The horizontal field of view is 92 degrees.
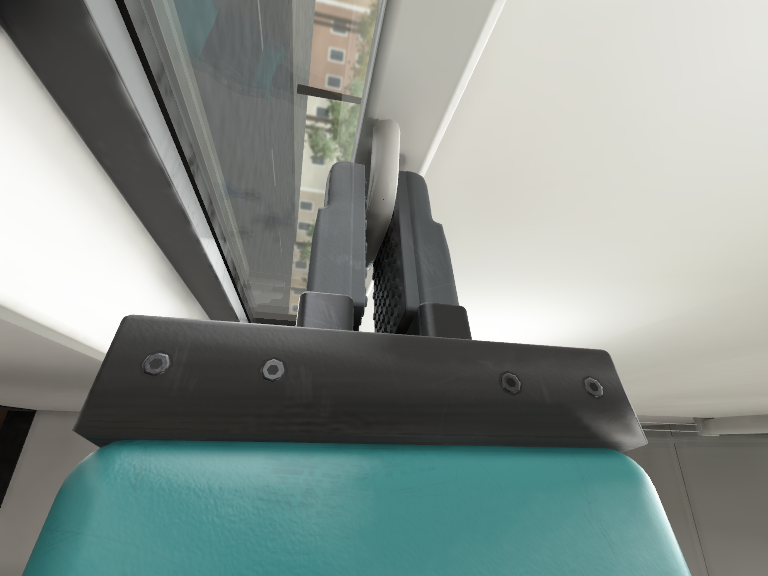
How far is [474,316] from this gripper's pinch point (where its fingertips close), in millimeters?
180

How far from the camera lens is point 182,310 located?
1.675 ft

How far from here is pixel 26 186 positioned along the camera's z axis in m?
0.222

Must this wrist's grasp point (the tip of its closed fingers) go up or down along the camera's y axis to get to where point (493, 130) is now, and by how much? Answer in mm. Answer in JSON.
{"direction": "up", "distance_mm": 24}

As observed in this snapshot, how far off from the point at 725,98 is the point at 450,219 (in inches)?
3.66

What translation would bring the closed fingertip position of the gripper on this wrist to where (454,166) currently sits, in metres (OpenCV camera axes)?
(0.031, -0.017, 0.005)

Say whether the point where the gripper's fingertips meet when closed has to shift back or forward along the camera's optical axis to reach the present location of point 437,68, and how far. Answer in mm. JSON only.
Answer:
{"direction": "back", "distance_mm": 38}

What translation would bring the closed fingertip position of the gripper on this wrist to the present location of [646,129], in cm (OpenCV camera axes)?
(8.8, -2.3, -1.2)

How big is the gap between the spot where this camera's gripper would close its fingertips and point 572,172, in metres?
0.076

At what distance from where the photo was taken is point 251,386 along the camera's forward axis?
0.195ft

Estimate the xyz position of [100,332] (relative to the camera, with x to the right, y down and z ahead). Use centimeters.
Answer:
(-24.3, 3.8, 31.7)

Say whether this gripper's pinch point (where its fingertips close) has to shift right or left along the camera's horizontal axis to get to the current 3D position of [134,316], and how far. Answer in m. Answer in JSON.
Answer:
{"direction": "left", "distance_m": 0.037}

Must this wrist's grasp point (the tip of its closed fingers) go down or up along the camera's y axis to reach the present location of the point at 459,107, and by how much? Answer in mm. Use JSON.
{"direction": "up", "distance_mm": 27}

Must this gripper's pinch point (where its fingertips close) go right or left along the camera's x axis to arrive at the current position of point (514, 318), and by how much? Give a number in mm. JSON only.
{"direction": "right", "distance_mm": 106}

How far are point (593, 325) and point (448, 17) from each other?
0.927 feet

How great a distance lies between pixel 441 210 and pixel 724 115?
0.093 m

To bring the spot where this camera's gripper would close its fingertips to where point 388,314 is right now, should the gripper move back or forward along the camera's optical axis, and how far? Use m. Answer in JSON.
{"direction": "back", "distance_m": 0.028}

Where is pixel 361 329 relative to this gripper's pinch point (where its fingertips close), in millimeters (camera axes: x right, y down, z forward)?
(-15, 63, 196)

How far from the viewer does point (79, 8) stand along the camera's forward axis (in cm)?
18.4

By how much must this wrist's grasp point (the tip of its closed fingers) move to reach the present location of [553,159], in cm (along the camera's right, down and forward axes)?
(6.4, -1.8, 0.1)
